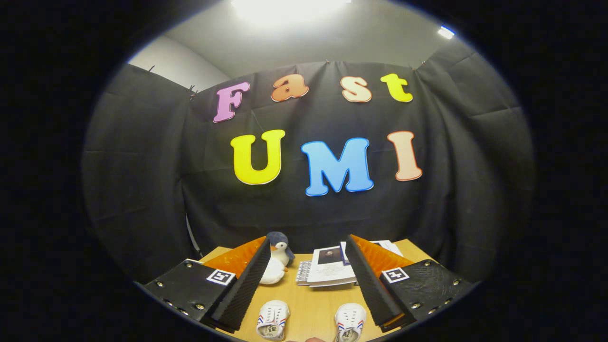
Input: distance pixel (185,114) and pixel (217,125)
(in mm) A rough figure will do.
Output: They're about 555mm apart.
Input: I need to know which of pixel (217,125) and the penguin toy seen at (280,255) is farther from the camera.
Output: Pixel (217,125), it's more distant.
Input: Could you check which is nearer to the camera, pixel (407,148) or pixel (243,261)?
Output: Pixel (243,261) is the nearer one.
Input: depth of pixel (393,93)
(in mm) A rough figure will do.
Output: Looks like 731mm.
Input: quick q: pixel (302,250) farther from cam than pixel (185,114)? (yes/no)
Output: No
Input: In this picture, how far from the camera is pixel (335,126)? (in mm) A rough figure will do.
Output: Roughly 789mm from the viewpoint.
